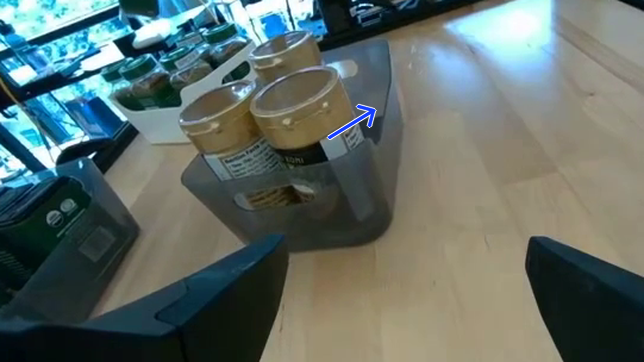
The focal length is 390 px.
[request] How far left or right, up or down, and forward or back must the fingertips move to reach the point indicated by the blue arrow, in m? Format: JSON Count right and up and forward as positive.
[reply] {"right_m": -0.011, "up_m": 0.003, "forward_m": 0.246}
